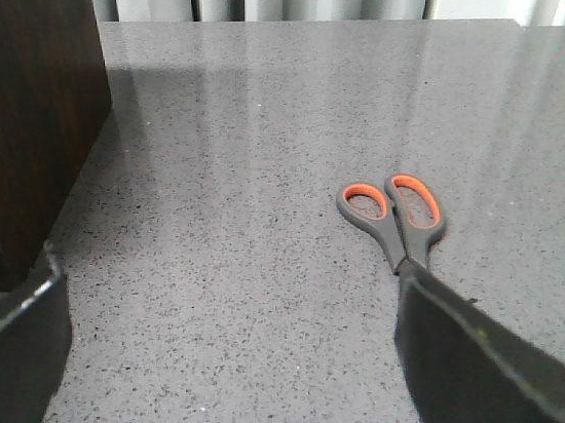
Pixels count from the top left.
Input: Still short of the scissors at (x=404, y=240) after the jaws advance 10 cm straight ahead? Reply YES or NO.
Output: YES.
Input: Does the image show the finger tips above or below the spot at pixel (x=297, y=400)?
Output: Above.
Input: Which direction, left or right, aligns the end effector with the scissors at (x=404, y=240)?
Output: right
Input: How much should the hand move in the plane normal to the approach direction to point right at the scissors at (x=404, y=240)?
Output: Right: 12.0 cm; down: 10.6 cm.
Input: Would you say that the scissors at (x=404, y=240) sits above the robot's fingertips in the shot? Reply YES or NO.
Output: YES.
